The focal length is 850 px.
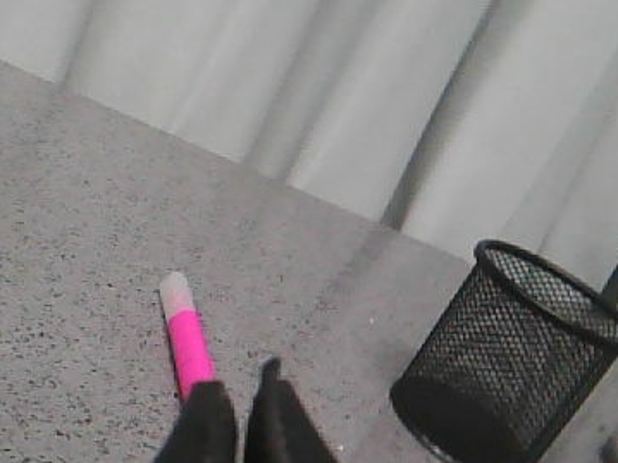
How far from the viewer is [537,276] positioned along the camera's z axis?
1.555 feet

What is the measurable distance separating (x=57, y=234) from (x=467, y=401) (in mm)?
225

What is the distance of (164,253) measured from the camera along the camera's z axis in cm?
48.3

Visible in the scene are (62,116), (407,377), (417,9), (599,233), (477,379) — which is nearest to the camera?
(477,379)

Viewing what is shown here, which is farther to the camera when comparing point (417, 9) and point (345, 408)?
point (417, 9)

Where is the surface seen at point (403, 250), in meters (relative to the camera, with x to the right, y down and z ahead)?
(0.077, 0.015, 0.706)

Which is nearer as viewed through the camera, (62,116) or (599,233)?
(62,116)

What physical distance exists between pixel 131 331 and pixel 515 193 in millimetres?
440

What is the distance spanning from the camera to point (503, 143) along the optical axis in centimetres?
72.5

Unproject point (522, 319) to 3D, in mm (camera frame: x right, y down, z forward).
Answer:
(99, 41, 409)

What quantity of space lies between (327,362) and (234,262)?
0.306 ft

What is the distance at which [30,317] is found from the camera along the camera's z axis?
36.2cm

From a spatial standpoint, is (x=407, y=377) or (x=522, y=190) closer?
(x=407, y=377)

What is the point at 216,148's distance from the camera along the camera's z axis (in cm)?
68.3

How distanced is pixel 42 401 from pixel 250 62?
0.389 m

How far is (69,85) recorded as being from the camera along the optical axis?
655 mm

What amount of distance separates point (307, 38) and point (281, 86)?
0.043 m

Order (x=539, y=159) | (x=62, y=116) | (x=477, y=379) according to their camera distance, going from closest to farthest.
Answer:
1. (x=477, y=379)
2. (x=62, y=116)
3. (x=539, y=159)

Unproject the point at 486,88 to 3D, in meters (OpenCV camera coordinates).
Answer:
(0.147, -0.119, 0.715)

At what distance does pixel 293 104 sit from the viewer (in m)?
0.695

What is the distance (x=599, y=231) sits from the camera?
0.826 metres

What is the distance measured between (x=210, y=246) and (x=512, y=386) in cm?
19.8

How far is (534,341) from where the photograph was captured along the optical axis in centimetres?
40.9
